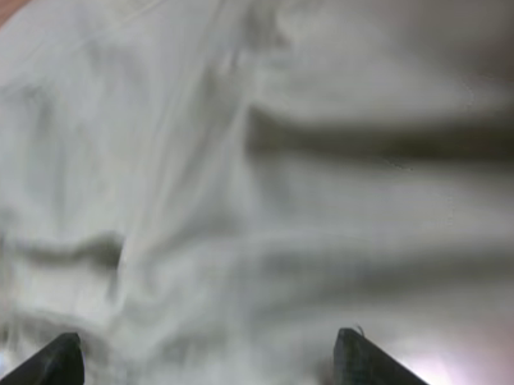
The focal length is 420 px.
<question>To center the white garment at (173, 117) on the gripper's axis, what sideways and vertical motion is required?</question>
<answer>left 0.020 m, up 0.020 m</answer>
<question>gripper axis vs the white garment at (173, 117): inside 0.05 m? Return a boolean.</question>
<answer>true</answer>
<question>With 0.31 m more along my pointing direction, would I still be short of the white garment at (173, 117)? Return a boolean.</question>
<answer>false</answer>
